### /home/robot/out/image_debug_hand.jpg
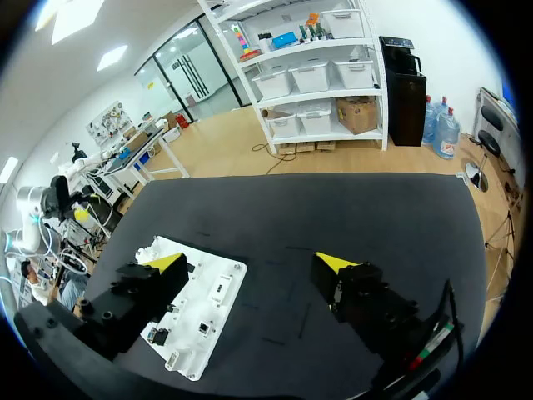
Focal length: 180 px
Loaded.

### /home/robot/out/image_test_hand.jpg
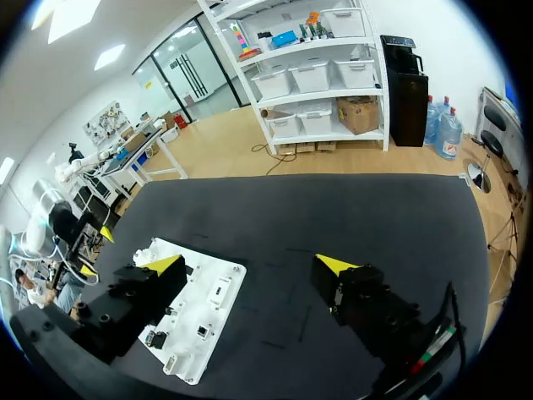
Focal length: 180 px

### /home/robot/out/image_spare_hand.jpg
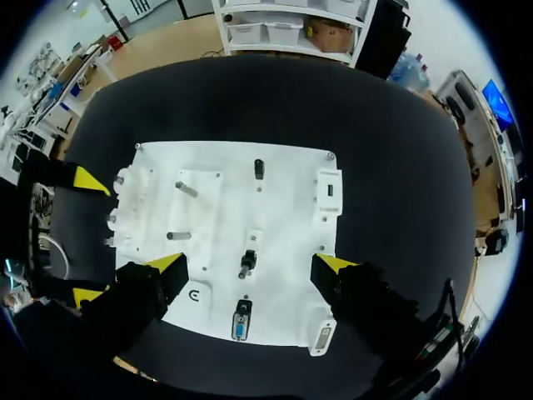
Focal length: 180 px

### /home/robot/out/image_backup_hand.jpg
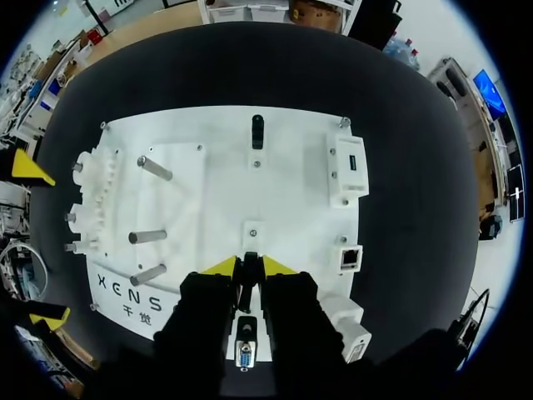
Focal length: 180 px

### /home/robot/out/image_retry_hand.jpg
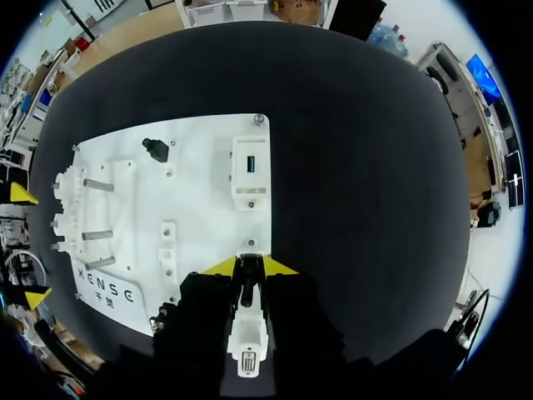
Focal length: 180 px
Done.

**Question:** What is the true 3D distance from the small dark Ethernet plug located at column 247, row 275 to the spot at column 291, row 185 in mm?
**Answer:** Roughly 90 millimeters

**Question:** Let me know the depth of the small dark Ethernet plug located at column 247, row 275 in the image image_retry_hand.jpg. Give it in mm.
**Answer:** Roughly 97 millimeters

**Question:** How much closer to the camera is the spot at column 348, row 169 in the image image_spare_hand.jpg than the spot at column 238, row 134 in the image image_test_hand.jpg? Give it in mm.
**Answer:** 2080 millimeters

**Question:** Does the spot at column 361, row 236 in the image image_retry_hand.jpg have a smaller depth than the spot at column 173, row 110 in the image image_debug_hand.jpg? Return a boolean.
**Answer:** True

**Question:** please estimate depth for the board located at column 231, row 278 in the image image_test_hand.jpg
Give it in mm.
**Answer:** Roughly 276 millimeters

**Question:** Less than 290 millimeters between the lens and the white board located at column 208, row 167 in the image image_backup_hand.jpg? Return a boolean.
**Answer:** True

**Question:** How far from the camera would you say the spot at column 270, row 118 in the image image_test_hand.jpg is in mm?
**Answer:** Roughly 1411 millimeters

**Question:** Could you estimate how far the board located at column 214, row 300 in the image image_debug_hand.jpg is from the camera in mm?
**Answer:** Roughly 240 millimeters

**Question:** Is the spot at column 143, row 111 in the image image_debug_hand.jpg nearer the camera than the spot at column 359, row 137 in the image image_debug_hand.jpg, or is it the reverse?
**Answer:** The spot at column 359, row 137 in the image image_debug_hand.jpg

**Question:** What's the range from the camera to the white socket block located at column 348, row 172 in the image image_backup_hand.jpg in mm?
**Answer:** Roughly 123 millimeters

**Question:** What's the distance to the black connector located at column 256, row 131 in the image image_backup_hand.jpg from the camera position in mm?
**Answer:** Roughly 111 millimeters

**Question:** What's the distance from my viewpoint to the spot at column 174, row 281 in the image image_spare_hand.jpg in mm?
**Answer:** Roughly 85 millimeters

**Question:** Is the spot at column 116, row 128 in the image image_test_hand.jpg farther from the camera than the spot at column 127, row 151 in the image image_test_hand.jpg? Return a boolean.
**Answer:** True

